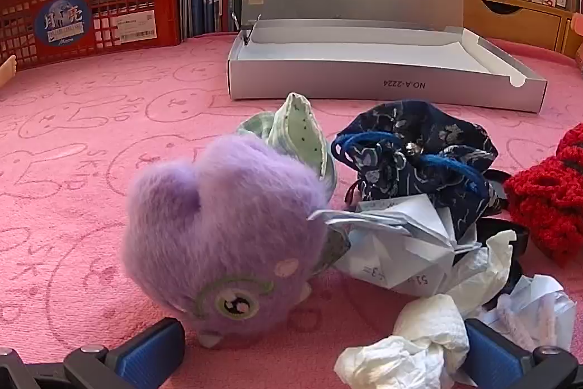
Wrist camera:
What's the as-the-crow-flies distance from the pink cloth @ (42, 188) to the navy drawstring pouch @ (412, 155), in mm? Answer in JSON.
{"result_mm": 234}
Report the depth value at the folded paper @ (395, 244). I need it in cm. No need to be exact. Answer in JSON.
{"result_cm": 14}
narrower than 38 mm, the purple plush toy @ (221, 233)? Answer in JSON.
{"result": false}
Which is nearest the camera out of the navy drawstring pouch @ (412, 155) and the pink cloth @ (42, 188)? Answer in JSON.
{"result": "navy drawstring pouch"}
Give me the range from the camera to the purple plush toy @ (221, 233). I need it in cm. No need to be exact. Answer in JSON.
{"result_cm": 13}
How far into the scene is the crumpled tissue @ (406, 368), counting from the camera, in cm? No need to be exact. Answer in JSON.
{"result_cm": 11}
